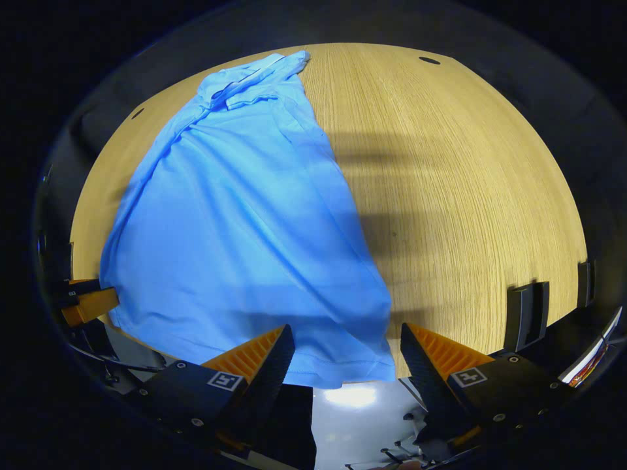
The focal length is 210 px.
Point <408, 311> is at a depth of 134mm.
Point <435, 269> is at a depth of 138mm.
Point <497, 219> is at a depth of 138mm.
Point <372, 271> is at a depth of 145mm.
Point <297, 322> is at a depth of 145mm.
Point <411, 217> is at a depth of 152mm.
